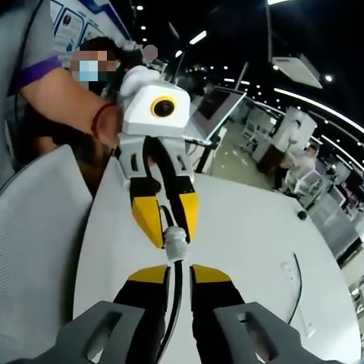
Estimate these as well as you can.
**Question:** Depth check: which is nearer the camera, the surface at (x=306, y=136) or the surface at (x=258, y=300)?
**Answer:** surface at (x=258, y=300)

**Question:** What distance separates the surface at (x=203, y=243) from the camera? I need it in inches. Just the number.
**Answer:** 15.6

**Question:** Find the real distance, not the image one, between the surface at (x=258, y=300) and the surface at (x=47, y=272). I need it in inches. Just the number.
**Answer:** 18.5

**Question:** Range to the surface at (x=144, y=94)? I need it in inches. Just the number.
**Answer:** 5.8

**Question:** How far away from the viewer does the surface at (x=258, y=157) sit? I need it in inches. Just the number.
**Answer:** 151.1

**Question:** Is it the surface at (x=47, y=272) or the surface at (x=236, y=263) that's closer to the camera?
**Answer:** surface at (x=47, y=272)

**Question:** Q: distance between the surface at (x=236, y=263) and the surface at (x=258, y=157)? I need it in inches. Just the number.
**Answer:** 158.0

